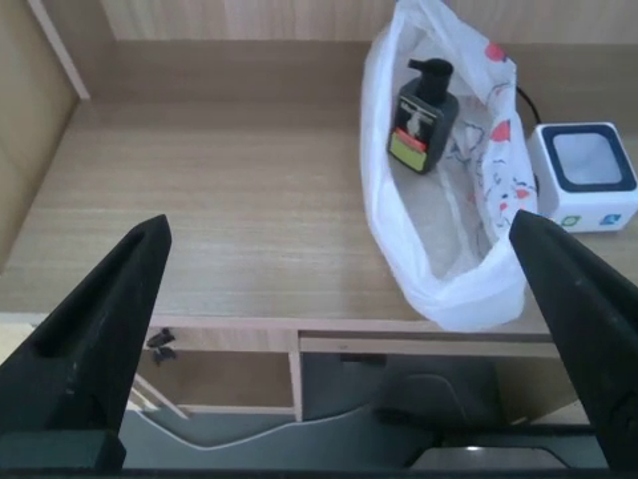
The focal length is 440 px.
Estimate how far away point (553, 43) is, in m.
0.664
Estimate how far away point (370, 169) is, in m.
0.382
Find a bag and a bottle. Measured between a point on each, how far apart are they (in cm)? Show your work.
Bag: at (440, 213), depth ≈ 49.6 cm
Bottle: at (428, 107), depth ≈ 45.4 cm
Difference across the image ≈ 11.0 cm
Depth difference = 49.6 − 45.4 = 4.2 cm
Straight-line distance = √(difference across the image² + depth difference²) = √(11.0² + 4.2²) = 11.8 cm
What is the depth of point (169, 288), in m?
0.444
